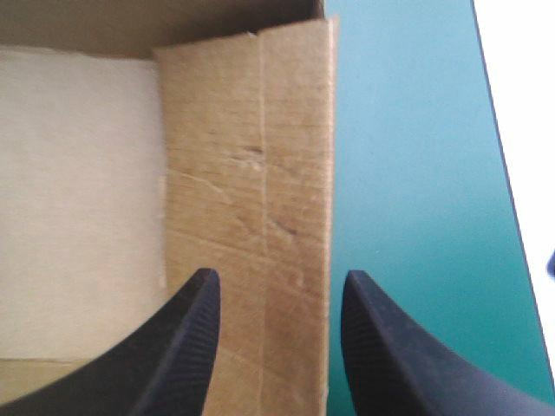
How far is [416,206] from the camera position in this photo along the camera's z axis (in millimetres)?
260

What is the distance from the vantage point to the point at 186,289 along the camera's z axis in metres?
0.103

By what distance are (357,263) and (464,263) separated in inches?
2.62

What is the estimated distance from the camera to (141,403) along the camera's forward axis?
0.198ft

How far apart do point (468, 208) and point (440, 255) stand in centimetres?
3.3

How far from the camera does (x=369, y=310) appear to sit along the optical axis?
0.095m

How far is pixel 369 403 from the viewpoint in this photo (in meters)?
0.093

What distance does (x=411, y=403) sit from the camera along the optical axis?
66 mm

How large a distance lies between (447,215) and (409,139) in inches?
2.04

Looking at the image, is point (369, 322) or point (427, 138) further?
point (427, 138)

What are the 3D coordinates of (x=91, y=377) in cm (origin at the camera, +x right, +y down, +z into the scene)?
(-2.9, 3.0, 6.8)

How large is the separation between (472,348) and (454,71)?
171 millimetres

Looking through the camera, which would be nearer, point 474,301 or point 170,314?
point 170,314

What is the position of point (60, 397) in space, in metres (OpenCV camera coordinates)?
(-0.031, 0.030, 0.062)

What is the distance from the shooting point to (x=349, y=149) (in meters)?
0.254

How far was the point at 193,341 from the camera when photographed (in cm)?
9.0
